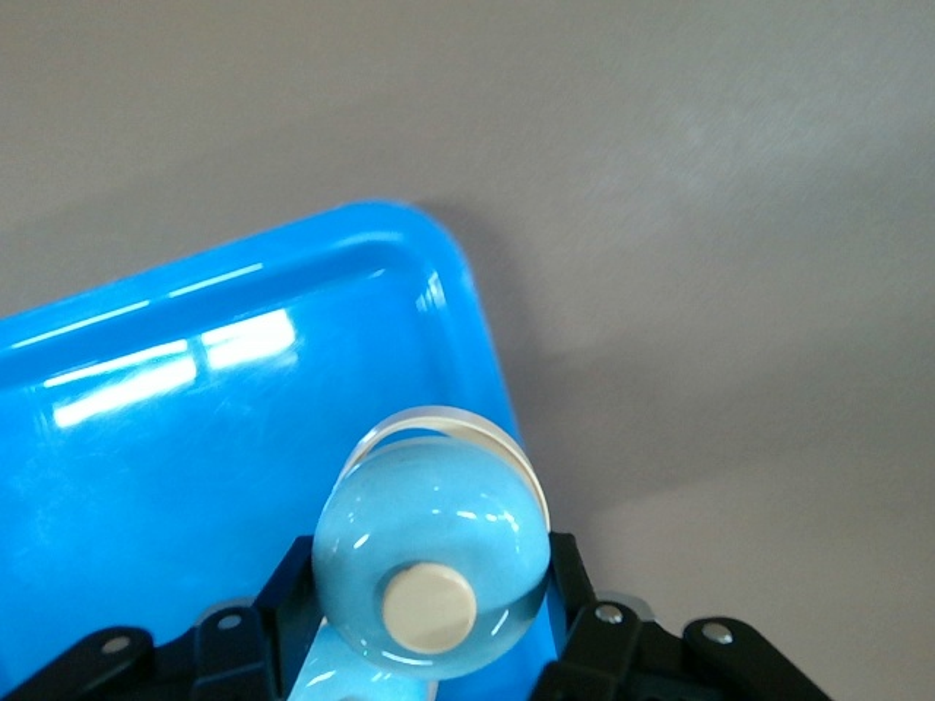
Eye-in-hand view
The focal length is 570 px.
Which vertical direction in the frame gets the shallow bright-blue plastic tray at [186, 402] over to the light-blue bell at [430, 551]? -> Down.
Is the light-blue bell found to the left or right of the shallow bright-blue plastic tray at [186, 402] in this wrist-cam image? -> Right.
To be at the light-blue bell, must the shallow bright-blue plastic tray at [186, 402] go farther from the camera or closer to it? -> Closer.
Would the gripper, opening to 3 centimetres, be wide enough for the light-blue bell? -> No.
